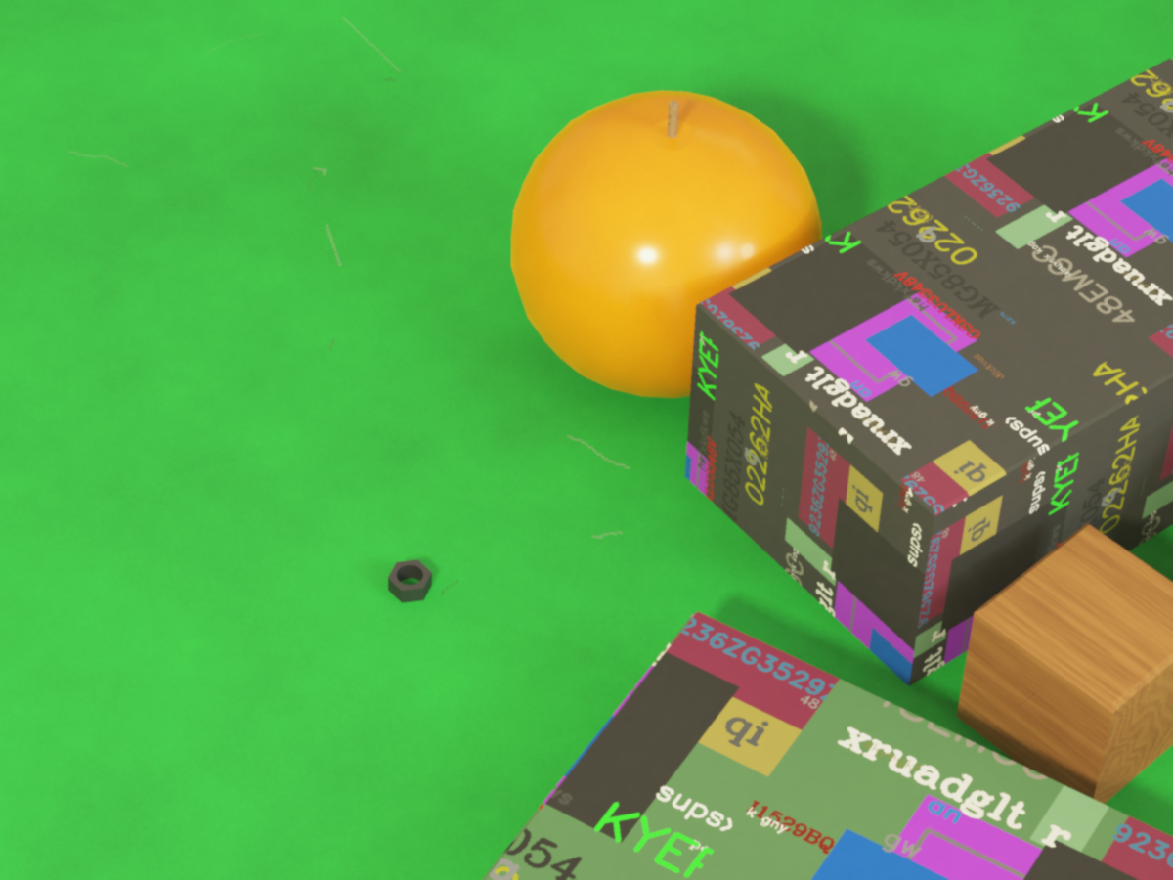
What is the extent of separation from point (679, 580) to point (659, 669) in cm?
5.8

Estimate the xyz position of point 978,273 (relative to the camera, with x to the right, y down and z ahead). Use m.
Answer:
(0.098, -0.042, 0.766)

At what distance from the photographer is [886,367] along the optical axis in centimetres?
74.2

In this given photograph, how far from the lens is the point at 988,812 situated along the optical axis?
2.281ft

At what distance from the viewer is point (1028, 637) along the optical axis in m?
0.71

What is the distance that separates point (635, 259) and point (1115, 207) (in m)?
0.12

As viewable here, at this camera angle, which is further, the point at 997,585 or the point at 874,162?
the point at 874,162

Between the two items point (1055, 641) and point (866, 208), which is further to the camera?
point (866, 208)

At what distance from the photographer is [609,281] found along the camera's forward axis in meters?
0.77

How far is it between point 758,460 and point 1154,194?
0.412 feet

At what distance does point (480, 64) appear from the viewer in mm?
919

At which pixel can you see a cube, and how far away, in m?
(1076, 666), 0.706 m

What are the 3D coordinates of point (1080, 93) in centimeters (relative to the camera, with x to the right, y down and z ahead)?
(14.7, -10.3, 91.5)

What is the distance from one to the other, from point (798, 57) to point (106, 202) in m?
0.21

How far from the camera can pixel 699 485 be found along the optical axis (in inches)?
31.37

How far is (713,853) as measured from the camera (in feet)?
2.25

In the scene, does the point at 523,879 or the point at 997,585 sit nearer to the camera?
the point at 523,879

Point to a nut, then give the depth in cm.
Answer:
(410, 572), 77.4 cm

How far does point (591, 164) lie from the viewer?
78.0 centimetres
